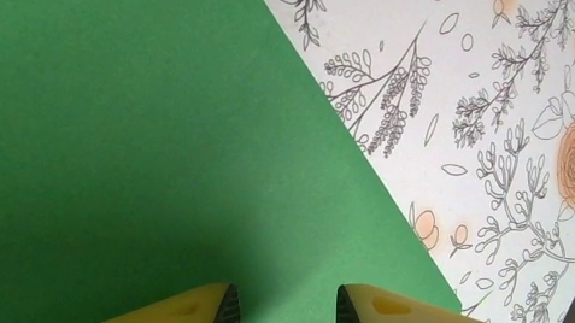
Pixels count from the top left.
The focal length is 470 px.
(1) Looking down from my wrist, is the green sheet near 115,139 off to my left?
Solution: Yes
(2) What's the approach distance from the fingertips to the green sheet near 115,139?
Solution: Approx. 1.0 cm.
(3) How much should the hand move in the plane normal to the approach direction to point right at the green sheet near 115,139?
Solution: It's 3.3 cm to the left and 3.2 cm up.
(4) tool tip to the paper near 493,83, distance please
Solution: 11.5 cm in a straight line.
